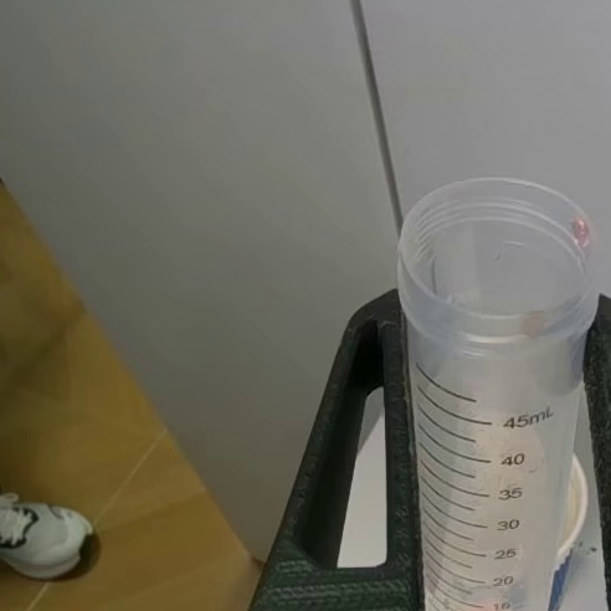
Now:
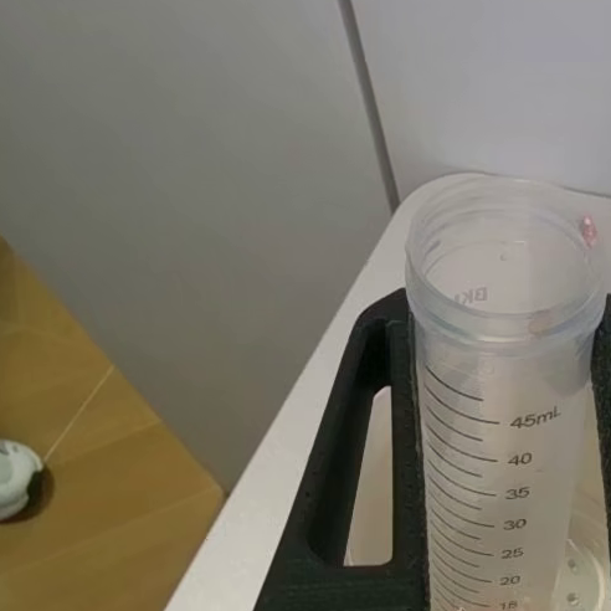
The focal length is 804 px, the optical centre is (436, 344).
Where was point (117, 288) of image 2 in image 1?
[192, 380]
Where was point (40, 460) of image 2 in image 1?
[90, 525]
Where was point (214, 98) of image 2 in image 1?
[296, 259]
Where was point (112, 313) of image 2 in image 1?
[182, 399]
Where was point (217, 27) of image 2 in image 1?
[306, 219]
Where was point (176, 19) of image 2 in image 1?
[278, 212]
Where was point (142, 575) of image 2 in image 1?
out of view
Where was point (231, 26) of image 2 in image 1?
[315, 220]
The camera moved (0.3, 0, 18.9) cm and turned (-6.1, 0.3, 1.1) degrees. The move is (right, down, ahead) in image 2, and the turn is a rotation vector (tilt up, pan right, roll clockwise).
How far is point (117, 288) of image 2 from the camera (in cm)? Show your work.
Same point in image 1: (192, 380)
Lens distortion: small
Without the rotation = (192, 380) rotated by (6.1, -0.3, -1.1) degrees = (187, 299)
Parallax in x = 187 − 117 = 70 px
Pixels from centre = 187 − 436 = -249 px
Depth = (focal length × move right − pixels from centre × move ahead) / parallax = (804 × 0.3 − (-249) × 18.9) / 70 = (241.2 − (-4706.1)) / 70 = 4947.3 / 70 = 70.7 cm
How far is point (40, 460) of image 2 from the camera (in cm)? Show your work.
Same point in image 1: (90, 525)
Lens distortion: small
Without the rotation = (90, 525) rotated by (6.1, -0.3, -1.1) degrees = (94, 444)
Parallax in x = 94 − 40 = 54 px
Pixels from centre = 94 − 436 = -342 px
Depth = (focal length × move right − pixels from centre × move ahead) / parallax = (804 × 0.3 − (-342) × 18.9) / 54 = (241.2 − (-6463.8)) / 54 = 6705 / 54 = 124.2 cm
